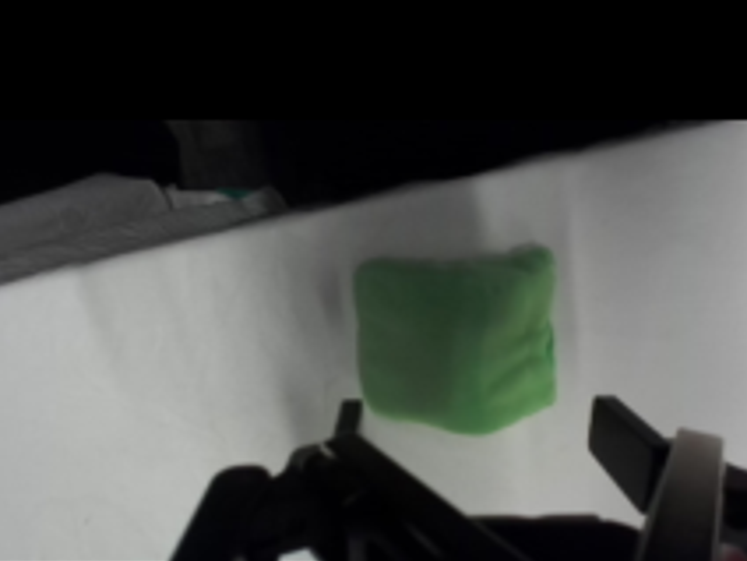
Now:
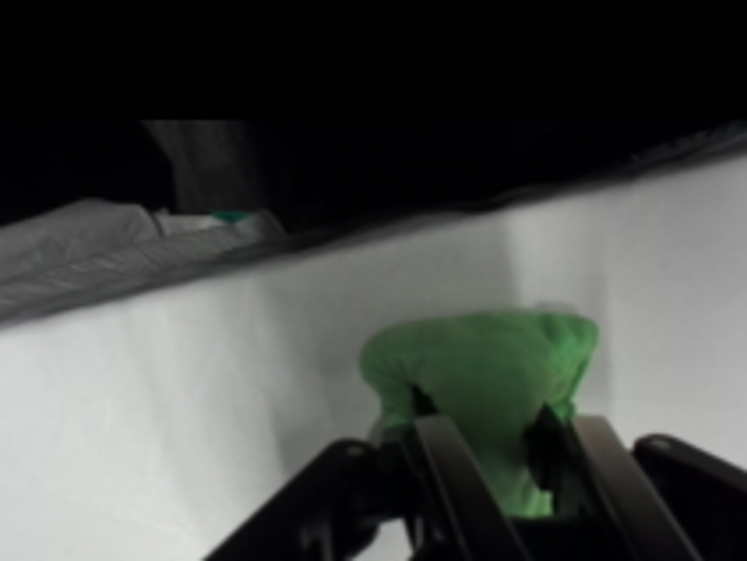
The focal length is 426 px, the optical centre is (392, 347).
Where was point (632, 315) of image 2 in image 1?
[581, 263]
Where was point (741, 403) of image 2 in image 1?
[671, 339]
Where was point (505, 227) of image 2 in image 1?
[474, 189]
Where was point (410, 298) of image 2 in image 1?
[399, 245]
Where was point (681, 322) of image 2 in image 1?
[621, 270]
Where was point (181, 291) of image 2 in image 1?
[213, 237]
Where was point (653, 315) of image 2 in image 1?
[598, 263]
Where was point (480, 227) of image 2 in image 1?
[457, 187]
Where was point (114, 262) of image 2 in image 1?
[133, 231]
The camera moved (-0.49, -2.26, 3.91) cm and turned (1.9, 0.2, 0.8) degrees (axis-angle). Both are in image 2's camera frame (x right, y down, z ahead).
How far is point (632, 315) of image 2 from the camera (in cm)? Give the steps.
Same point in image 1: (581, 263)
Lens distortion: small
Without the rotation = (581, 263) rotated by (-1.9, -0.2, -0.8) degrees = (577, 275)
Shift in x = 577 - 632 = -55 px
Pixels from centre = 577 - 392 = 185 px
Depth = (focal length * move right - pixels from centre * move ahead) / shift = (426 * (-0.49) - 185 * 3.91) / (-55) = (-208.74 - 723.35) / (-55) = -932.09 / (-55) = 16.9 cm
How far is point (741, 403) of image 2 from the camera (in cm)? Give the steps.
Same point in image 1: (671, 339)
Lens distortion: small
Without the rotation = (671, 339) rotated by (-1.9, -0.2, -0.8) degrees = (669, 349)
Shift in x = 669 - 741 = -72 px
Pixels from centre = 669 - 392 = 277 px
Depth = (focal length * move right - pixels from centre * move ahead) / shift = (426 * (-0.49) - 277 * 3.91) / (-72) = (-208.74 - 1083.07) / (-72) = -1291.81 / (-72) = 17.9 cm
